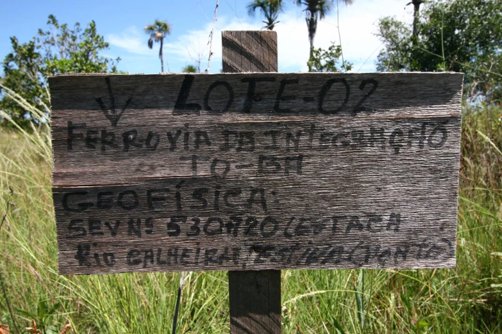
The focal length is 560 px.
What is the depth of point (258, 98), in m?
0.781
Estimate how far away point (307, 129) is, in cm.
78.8
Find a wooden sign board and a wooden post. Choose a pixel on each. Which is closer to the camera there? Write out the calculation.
Wooden sign board: at (254, 172), depth: about 79.2 cm
Wooden post: at (252, 283), depth: about 87.6 cm
Depths: 79.2 < 87.6
Closer: wooden sign board
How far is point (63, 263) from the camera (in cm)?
80.9
